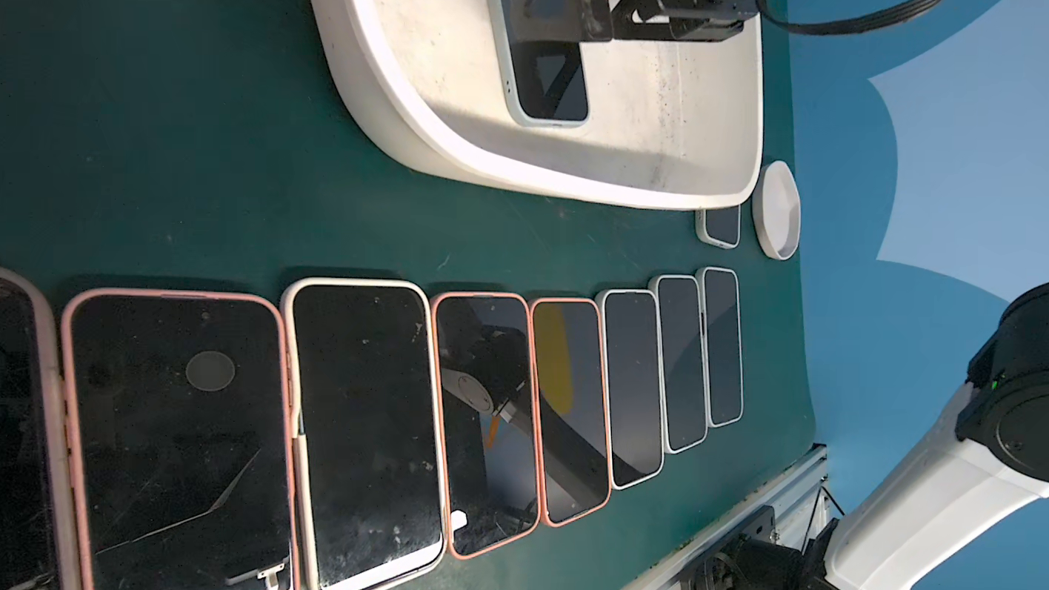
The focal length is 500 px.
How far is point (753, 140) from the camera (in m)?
0.403
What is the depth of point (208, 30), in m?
0.214
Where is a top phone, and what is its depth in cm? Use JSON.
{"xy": [544, 75], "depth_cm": 33.3}
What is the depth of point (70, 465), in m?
0.182
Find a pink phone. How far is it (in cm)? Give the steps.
Position in the image: (494, 508)
Edges: (481, 292), (497, 547)
Apparent size = √((497 − 481)² + (547 − 292)²) = 256 px
Physical size ≈ 15.0 cm
Depth = focal length × physical size ÷ apparent size = 500 × 15.0 ÷ 256 = 29.3 cm
